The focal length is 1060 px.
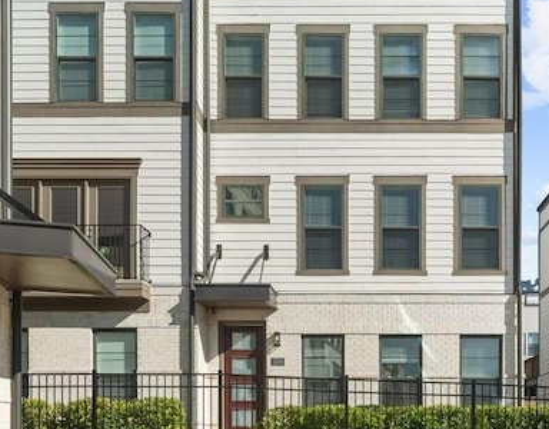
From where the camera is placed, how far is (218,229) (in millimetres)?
20507

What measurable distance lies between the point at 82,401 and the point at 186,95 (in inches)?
238

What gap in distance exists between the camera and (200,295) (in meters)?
19.1

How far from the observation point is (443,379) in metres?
19.9

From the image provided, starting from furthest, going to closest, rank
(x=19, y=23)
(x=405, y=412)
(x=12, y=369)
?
1. (x=19, y=23)
2. (x=405, y=412)
3. (x=12, y=369)

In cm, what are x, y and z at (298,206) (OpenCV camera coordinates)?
(46, -15, 2050)

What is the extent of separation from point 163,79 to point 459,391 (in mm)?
8041

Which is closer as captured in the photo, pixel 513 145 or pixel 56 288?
pixel 56 288

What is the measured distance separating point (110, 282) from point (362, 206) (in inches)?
317

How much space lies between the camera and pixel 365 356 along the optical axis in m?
20.2

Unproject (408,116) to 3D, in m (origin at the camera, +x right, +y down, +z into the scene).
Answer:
(2.62, -1.92, 20.61)

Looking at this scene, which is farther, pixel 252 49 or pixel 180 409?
pixel 252 49

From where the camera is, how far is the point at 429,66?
20.6 metres

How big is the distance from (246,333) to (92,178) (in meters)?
4.22

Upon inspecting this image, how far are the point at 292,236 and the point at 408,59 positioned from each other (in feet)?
13.7

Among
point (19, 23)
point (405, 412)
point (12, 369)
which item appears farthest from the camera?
point (19, 23)

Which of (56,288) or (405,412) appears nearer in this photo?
(56,288)

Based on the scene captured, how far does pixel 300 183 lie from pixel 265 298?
268cm

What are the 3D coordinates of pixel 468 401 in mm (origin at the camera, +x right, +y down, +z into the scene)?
(3642, 3509, 19621)

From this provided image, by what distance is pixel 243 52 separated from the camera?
20919 millimetres

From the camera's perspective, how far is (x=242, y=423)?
66.4ft

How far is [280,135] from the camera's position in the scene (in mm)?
20671

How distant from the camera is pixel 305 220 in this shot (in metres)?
20.6
